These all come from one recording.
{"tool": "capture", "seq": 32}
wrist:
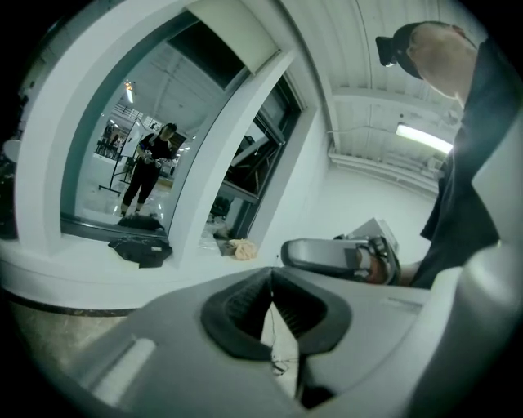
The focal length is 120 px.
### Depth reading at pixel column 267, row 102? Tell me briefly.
Looks like 4.0 feet.

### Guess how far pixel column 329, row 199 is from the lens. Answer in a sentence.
I'd say 7.8 feet.

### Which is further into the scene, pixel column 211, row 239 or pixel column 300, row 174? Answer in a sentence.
Pixel column 300, row 174 sits farther back.

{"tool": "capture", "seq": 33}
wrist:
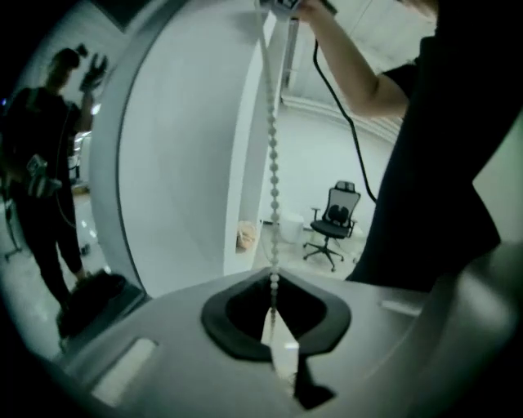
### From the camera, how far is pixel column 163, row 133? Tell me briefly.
About 0.6 feet.

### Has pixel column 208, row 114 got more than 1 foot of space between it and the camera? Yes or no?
No

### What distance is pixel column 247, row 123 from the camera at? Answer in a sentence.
It's about 0.7 feet away.

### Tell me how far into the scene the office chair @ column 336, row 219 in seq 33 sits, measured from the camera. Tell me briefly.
About 5.5 feet.

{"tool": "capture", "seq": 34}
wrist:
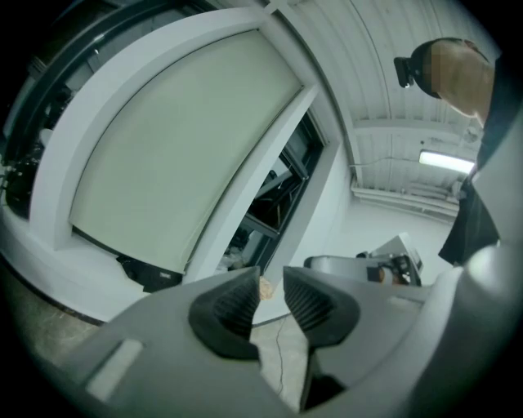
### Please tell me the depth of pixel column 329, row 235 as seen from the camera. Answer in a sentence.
That's 5.5 feet.

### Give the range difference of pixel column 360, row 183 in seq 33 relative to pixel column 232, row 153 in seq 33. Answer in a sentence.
I'd say 7.2 feet.

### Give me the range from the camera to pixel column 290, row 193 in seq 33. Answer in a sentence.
That's 8.2 feet.

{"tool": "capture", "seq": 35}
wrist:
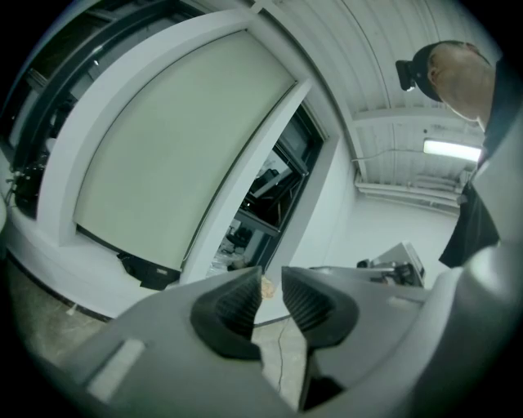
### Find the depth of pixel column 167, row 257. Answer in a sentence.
Its depth is about 2.0 feet.

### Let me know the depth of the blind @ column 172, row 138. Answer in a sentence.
It's 1.7 feet away.

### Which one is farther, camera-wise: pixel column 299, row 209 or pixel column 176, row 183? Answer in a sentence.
The farther one is pixel column 299, row 209.

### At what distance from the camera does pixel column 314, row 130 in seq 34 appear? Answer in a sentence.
I'd estimate 4.5 feet.

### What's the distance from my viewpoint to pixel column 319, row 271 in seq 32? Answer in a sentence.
It's about 0.4 feet away.

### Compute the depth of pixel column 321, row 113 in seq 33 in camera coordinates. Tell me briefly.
6.5 feet, roughly.

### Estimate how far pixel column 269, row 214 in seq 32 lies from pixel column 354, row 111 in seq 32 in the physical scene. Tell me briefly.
Roughly 6.3 feet.

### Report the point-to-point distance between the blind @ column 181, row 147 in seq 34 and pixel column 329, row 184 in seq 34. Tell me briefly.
4.7 feet

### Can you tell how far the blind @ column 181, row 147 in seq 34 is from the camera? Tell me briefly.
Maybe 1.7 feet.

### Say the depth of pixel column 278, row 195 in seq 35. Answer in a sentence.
I'd estimate 5.0 feet.

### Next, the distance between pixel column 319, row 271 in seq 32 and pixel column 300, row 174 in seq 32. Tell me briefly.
Estimated: 4.9 feet.

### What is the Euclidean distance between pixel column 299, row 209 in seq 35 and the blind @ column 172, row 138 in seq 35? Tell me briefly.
roughly 4.0 feet

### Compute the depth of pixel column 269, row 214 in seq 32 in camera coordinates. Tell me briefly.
Looks like 4.3 feet.

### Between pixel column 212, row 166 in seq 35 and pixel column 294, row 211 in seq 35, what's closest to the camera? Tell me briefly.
Pixel column 212, row 166 in seq 35, it seems.

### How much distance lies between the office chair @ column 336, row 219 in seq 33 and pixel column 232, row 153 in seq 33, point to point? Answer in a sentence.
I'd say 6.1 feet.

